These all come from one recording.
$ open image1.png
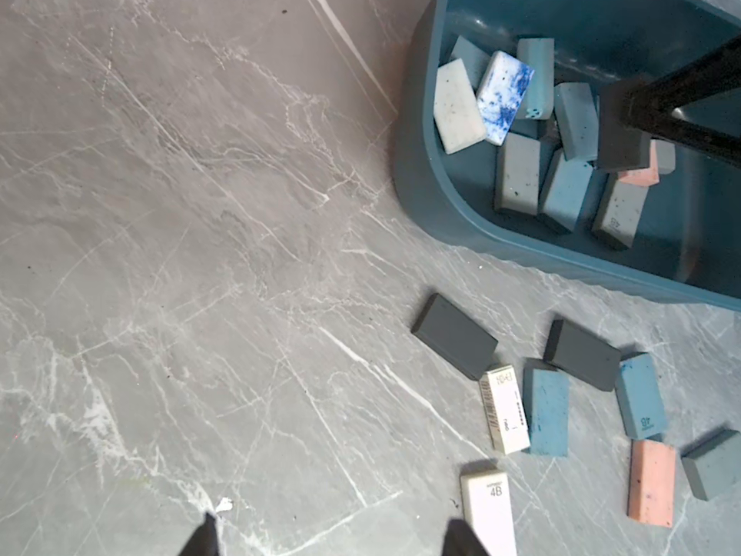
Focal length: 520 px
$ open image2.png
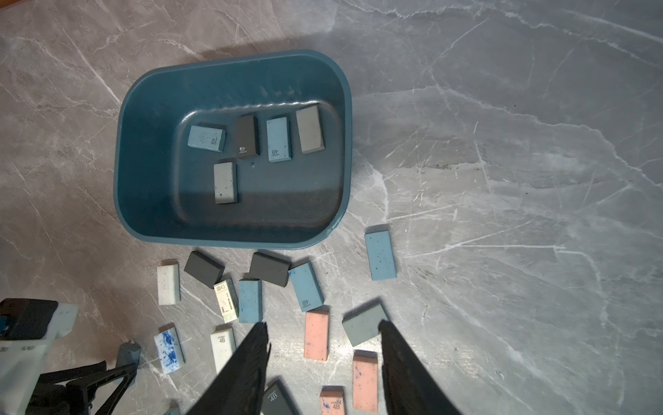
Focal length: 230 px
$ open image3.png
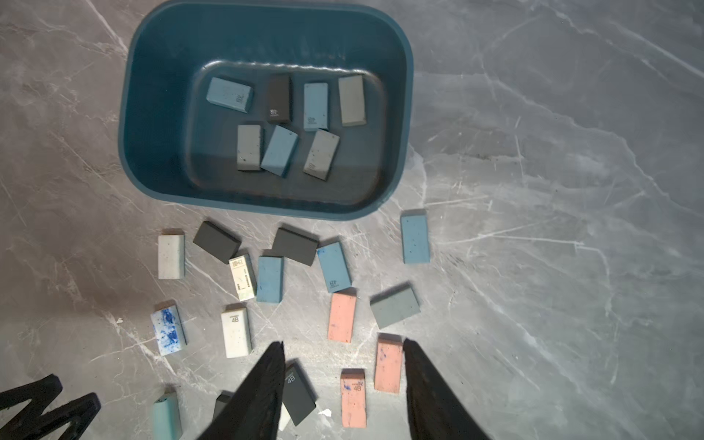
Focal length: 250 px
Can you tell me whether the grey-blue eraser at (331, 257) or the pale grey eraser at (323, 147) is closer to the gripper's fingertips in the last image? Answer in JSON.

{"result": "grey-blue eraser"}

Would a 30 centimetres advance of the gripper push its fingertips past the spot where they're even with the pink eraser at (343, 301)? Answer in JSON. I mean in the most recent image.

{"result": true}

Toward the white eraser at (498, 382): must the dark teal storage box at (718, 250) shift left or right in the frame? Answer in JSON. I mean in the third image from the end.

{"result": "left"}

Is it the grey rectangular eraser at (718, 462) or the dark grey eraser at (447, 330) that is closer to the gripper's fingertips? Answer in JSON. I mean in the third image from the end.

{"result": "dark grey eraser"}

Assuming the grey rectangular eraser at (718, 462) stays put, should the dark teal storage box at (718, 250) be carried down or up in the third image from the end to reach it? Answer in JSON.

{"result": "down"}

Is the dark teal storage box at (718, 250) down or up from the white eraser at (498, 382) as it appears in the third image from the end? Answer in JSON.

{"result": "up"}

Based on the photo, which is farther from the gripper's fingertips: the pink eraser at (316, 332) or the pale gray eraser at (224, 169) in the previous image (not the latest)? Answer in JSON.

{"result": "pale gray eraser"}

